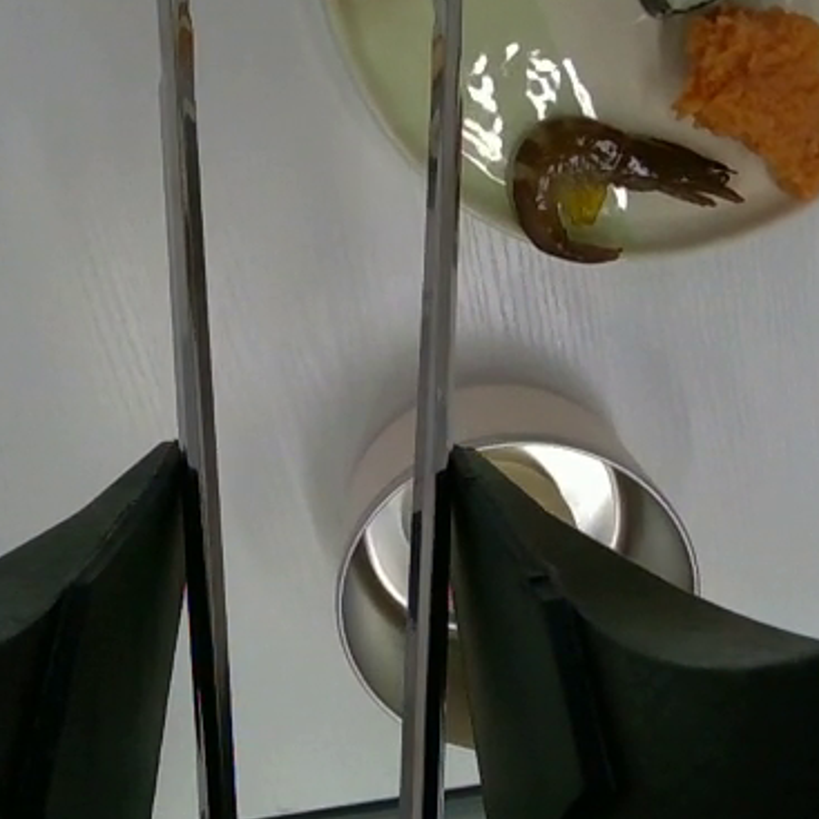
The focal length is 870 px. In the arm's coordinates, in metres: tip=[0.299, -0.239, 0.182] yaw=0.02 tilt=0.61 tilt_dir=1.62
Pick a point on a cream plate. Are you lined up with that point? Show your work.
Cream plate: at (561, 39)
Spot straight below the gripper: (334, 291)
Gap right in the picture ~ 0.072 m
Gap up in the picture ~ 0.087 m
Picture right, in the arm's axes = (cos(yaw), sin(yaw)) = (cos(0.02), sin(0.02)) = (1.000, 0.020)
Picture up, in the arm's axes = (-sin(yaw), cos(yaw)) = (-0.020, 1.000)
Move = gap right * picture right + gap up * picture up = 0.072 * (1.000, 0.020) + 0.087 * (-0.020, 1.000) = (0.070, 0.088) m
New position = tip + move = (0.299, -0.239) + (0.070, 0.088) = (0.369, -0.151) m
Length of the move = sqrt(0.070**2 + 0.088**2) = 0.112 m
Lined up (within 0.02 m)? 0.112 >= 0.02, so no
